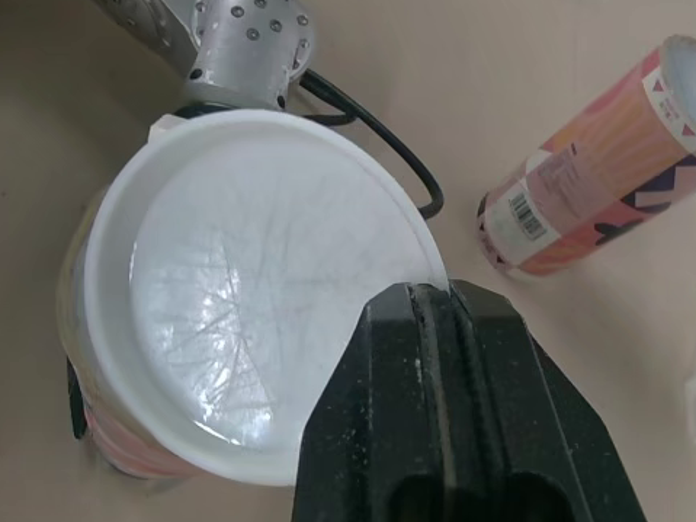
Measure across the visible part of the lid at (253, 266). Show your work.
Physical size ~ 6.4 cm
Edge pixels: (135, 418), (351, 143)
Size in pixels = sqrt((351 - 135)**2 + (418 - 143)**2) = 350 px
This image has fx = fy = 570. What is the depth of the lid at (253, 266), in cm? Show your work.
Distance = focal length * physical size / size in pixels = 570 * 6.4 / 350 = 10.4 cm
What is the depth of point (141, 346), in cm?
10.6
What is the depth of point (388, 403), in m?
0.06
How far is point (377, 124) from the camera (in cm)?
32.3
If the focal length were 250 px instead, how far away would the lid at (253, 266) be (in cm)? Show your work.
Distance = focal length * physical size / size in pixels = 250 * 6.4 / 350 = 4.6 cm
